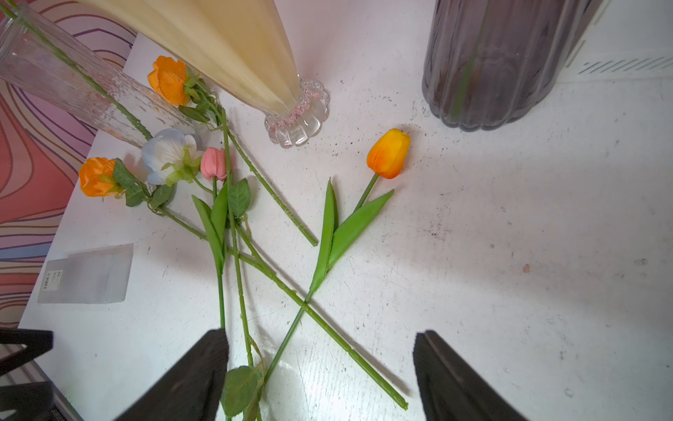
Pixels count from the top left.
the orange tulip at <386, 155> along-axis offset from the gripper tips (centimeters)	16.2
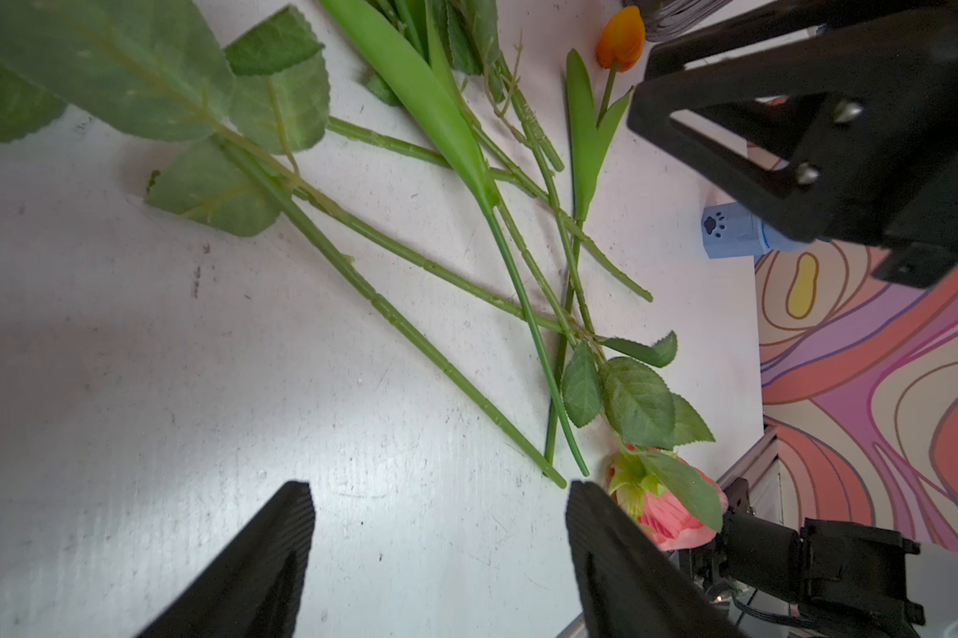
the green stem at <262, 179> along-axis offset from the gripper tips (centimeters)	6.7
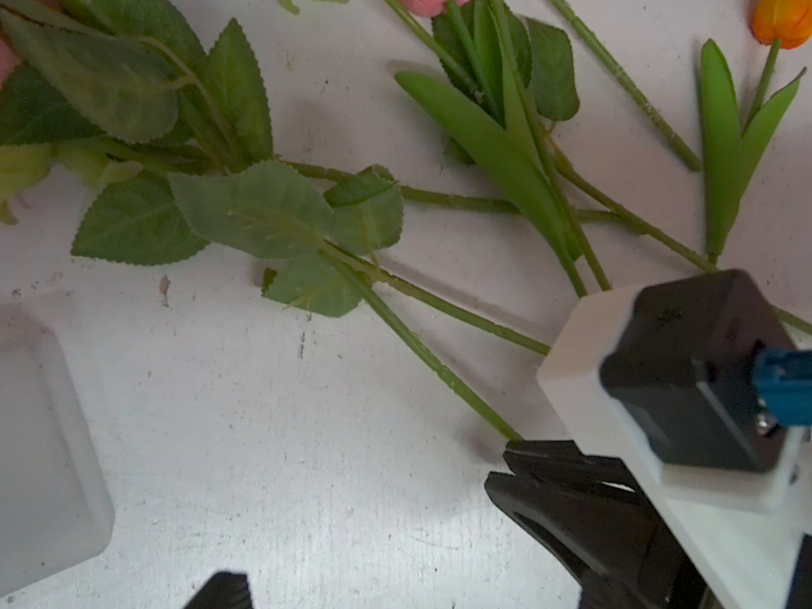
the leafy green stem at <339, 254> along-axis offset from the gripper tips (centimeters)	13.0
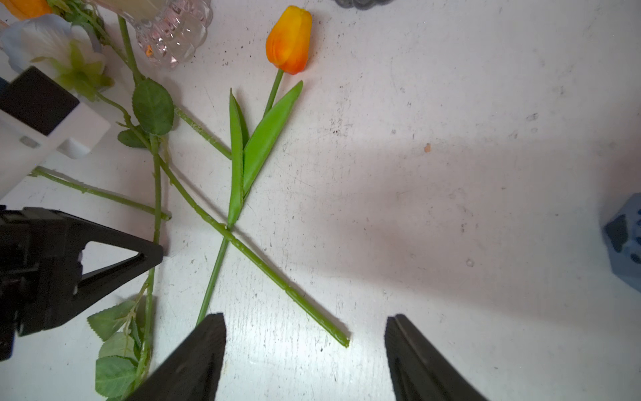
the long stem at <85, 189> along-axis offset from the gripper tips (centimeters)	17.1
